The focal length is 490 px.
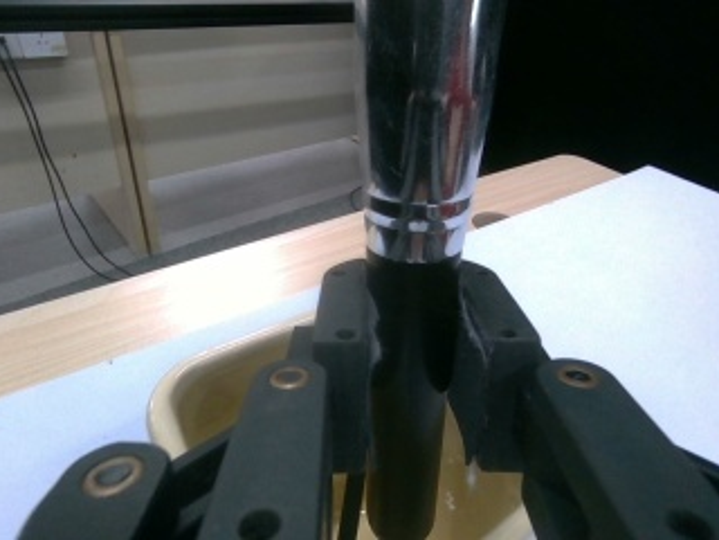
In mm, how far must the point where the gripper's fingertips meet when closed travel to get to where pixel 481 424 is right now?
41

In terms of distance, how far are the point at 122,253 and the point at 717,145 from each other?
4.904 feet

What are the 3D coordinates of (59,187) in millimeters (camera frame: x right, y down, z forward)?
(-735, -201, 1188)

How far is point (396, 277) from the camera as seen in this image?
0.08m

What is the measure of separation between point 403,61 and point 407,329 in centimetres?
4.4

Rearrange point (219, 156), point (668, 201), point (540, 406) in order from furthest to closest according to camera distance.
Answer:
point (219, 156)
point (668, 201)
point (540, 406)

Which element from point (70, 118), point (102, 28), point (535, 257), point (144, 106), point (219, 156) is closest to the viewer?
point (535, 257)

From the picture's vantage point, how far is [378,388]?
9.2 cm

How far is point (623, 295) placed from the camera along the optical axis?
35.6 cm

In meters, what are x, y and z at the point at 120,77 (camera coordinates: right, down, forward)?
(-0.580, -0.465, 1.173)

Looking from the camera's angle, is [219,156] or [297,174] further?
[297,174]

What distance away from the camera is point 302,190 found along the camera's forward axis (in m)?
1.82

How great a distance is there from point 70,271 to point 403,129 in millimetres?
1511

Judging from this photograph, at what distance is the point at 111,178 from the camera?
1.28m

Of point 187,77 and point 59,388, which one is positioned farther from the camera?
point 187,77

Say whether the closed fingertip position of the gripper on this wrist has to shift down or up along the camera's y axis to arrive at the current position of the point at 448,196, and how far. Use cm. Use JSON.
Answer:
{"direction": "up", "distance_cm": 1.9}

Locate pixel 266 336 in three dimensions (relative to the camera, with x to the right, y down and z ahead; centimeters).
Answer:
(-2.6, 1.8, 13.6)

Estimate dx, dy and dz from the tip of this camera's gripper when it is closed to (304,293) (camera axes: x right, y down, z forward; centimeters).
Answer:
(-4.7, 0.9, 21.7)

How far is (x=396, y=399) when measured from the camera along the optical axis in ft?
0.30

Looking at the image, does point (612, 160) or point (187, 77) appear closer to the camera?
point (612, 160)

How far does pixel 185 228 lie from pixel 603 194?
1317mm

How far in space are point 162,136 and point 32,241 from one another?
441mm

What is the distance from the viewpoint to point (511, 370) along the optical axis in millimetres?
74

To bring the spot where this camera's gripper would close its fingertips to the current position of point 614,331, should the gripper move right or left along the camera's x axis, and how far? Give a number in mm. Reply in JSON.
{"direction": "right", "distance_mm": 159}

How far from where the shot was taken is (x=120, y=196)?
133.5cm

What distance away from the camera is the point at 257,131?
1504 millimetres

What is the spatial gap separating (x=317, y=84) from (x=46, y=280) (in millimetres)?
979
